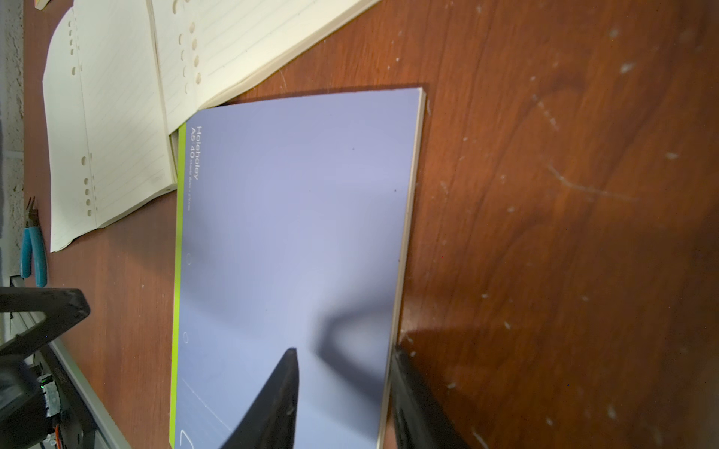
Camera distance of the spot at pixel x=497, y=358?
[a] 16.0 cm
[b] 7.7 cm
[b]
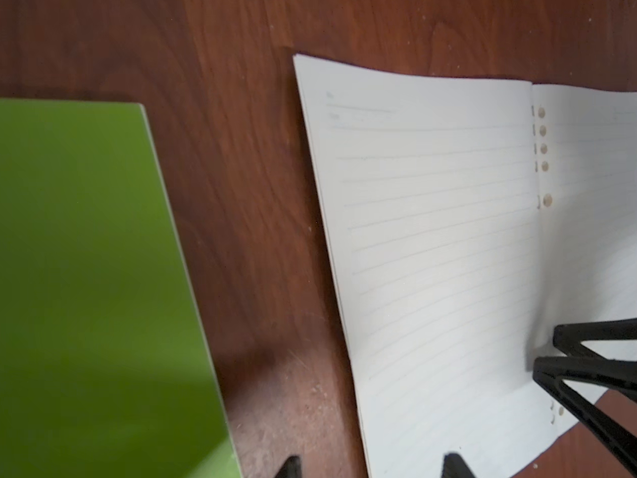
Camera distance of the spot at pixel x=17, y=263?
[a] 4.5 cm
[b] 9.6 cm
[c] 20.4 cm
[b]
